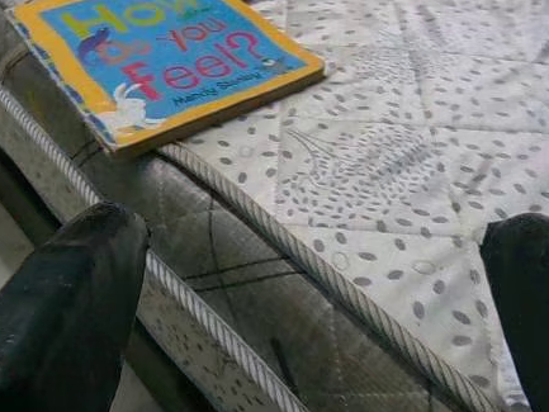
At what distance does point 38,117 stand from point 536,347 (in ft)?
1.381

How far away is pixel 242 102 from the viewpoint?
34.5 cm

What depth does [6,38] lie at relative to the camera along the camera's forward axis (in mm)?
441

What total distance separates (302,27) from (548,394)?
406 mm

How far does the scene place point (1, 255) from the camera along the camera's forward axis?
30.91 inches

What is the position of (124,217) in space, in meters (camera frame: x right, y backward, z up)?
(-0.027, -0.092, -0.002)

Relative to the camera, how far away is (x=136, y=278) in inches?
3.71

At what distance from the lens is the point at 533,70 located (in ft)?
1.320

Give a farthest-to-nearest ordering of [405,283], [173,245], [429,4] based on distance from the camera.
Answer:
[429,4]
[173,245]
[405,283]

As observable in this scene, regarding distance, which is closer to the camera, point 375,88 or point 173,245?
point 173,245

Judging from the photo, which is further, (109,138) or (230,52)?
(230,52)

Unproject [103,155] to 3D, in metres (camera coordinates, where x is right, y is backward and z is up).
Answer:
(-0.113, -0.340, 0.033)

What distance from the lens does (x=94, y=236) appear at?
3.11 inches

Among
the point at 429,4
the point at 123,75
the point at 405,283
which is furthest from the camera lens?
the point at 429,4

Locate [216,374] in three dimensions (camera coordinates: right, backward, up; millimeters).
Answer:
(-39, -348, -115)

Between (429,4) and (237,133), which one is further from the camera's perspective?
(429,4)

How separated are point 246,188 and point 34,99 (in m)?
0.226

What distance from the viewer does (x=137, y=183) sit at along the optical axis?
0.321 meters

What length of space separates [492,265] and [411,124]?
0.258 m

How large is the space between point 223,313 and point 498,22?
37.1 centimetres

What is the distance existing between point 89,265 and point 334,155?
256mm

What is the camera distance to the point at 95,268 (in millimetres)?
72

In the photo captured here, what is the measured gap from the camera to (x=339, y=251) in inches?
10.30
